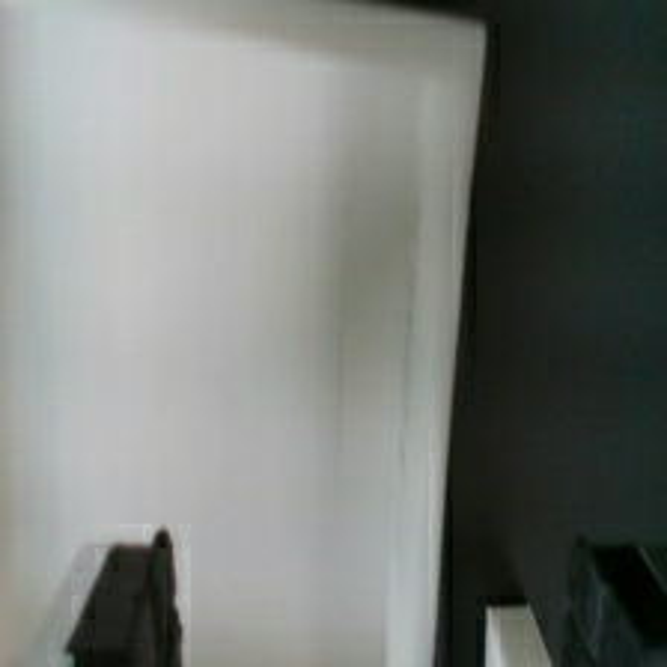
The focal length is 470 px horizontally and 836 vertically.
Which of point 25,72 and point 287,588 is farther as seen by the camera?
point 287,588

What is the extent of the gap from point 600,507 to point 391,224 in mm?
123

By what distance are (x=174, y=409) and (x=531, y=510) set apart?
163mm

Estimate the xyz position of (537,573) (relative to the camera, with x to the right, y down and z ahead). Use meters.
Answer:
(0.094, 0.065, 0.223)

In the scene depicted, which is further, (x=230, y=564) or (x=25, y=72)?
(x=230, y=564)

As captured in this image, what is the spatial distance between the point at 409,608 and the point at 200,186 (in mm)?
144

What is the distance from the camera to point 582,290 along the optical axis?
201 mm

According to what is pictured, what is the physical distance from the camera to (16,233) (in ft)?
0.628

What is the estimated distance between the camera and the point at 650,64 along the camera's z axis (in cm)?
18.7

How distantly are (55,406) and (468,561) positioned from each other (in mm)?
189

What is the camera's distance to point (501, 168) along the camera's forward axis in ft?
0.629

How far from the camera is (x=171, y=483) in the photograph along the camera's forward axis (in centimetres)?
21.2

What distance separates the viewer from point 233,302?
0.199 metres

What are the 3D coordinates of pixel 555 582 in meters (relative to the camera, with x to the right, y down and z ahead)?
(0.103, 0.068, 0.223)

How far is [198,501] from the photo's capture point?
214mm

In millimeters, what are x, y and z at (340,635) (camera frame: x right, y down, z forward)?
(1, 83, 226)

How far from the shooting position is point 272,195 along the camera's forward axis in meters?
0.192

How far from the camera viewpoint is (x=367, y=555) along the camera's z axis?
0.721 ft

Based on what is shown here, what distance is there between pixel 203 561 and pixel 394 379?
0.329ft

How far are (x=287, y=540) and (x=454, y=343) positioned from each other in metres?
0.091

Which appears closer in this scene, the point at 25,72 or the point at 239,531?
the point at 25,72
